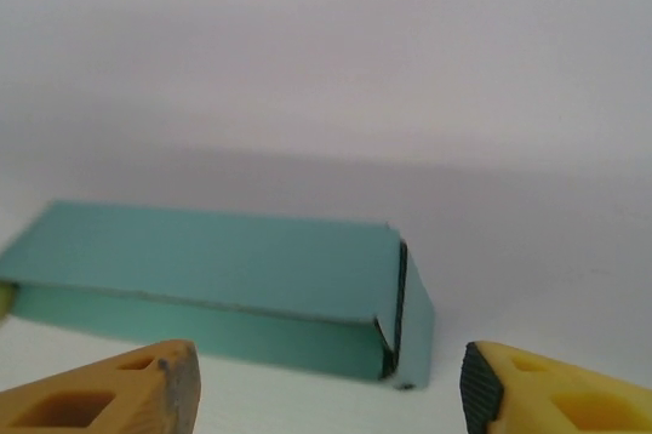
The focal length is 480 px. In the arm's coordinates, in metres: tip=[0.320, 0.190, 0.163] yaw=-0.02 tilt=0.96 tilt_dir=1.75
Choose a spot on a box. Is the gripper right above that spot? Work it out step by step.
Box: pixel (322, 296)
Going straight down, the gripper lands at: (417, 405)
Offset right in the image ≈ -0.013 m
Offset up in the image ≈ 0.025 m
Image right, in the arm's axes = (cos(yaw), sin(yaw)) = (cos(-0.02), sin(-0.02)) = (1.000, -0.020)
Image up, in the arm's axes = (-sin(yaw), cos(yaw)) = (0.020, 1.000)
Move = offset right × image right + offset up × image up = -0.013 × (1.000, -0.020) + 0.025 × (0.020, 1.000) = (-0.012, 0.025) m
New position = tip + move = (0.320, 0.190) + (-0.012, 0.025) = (0.308, 0.215) m
Distance to move = √((-0.012)² + 0.025²) = 0.028 m
Lined up (within 0.02 m)? 0.028 ≥ 0.02, so no
